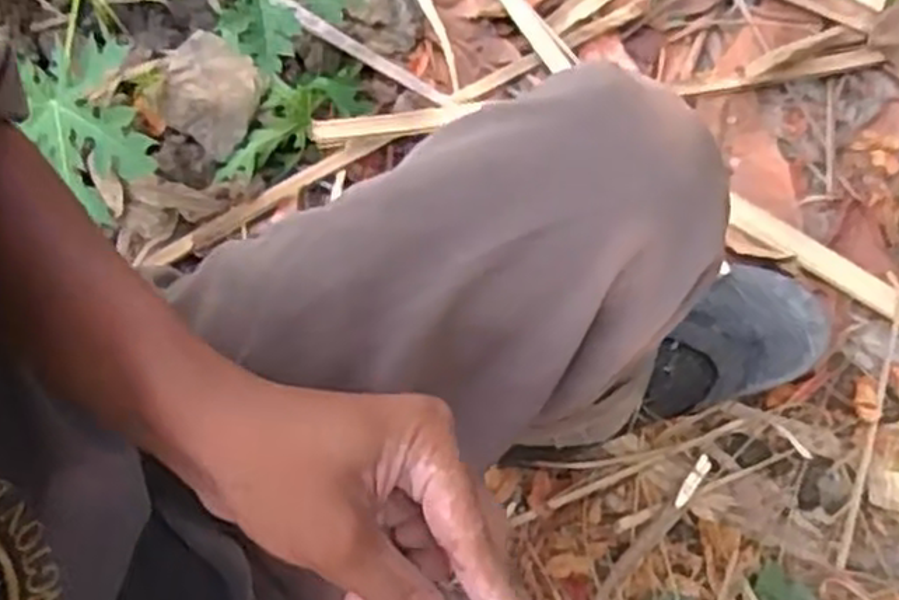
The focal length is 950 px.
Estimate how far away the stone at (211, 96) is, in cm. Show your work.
Edge pixels: (165, 60), (250, 125)
True size ≈ 9.6 cm
Size in pixels = √((250 − 165)² + (125 − 60)²) = 107 px
Depth = focal length × true size ÷ size in pixels = 950 × 9.6 ÷ 107 = 85.2 cm
